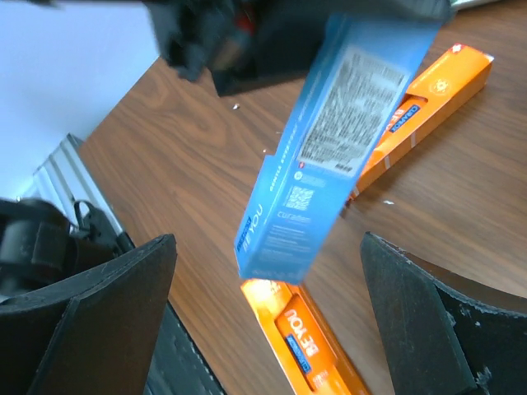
If the long blue cardboard toothpaste carton at x=366, y=63 swapped spots with whatever lies at the centre of the frame, would the centre item head left or right?
right
If this photo were flipped left to right, which half would the part of the long blue cardboard toothpaste carton at x=366, y=63 appear in, left or right?
left
